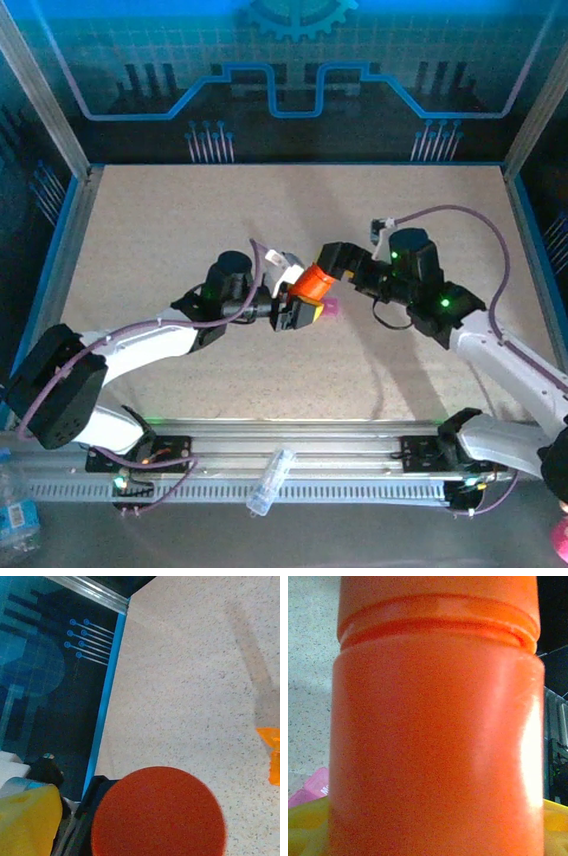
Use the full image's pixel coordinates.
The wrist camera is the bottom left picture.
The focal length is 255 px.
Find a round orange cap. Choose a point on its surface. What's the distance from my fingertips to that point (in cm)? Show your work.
Where the fingertips would meet: pixel (171, 799), depth ≈ 9.3 cm
Round orange cap: pixel (159, 816), depth ≈ 9.3 cm
Ahead = object depth - fingertip depth = 9.3 - 9.3 = 0.0 cm
Right of the fingertips ≈ -0.4 cm
Down from the fingertips ≈ 0.6 cm
Distance = √(ahead² + right² + down²) = √(0.0² + (-0.4)² + 0.6²) = 0.7 cm
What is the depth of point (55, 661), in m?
0.73
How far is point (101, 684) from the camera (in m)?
0.81
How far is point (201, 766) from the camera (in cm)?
39.6
